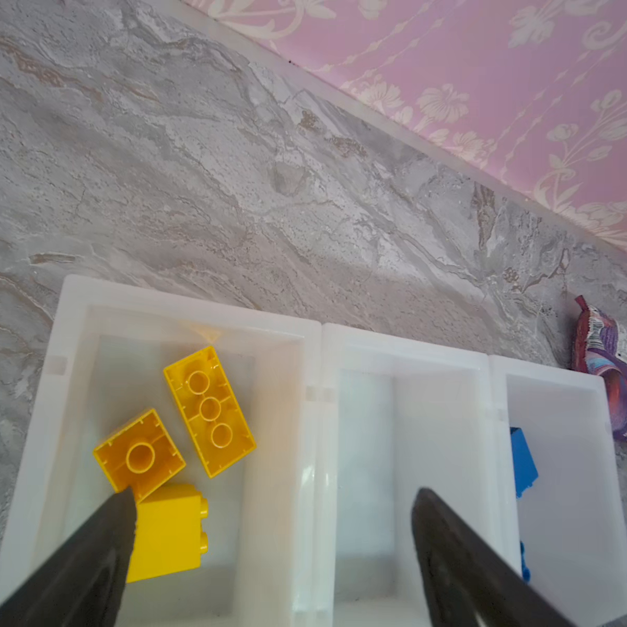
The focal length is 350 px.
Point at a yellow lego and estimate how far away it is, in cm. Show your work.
Pixel: (196, 377)
Opposite edges: (185, 423), (236, 400)
Size in pixels = sqrt((236 - 185)^2 + (423 - 400)^2) = 56 px
True size: about 3.2 cm
Distance from the camera = focal length * true size / size in pixels = 350 * 3.2 / 56 = 20.0 cm
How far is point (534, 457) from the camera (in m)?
0.288
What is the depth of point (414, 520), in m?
0.094
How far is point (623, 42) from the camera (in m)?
0.277
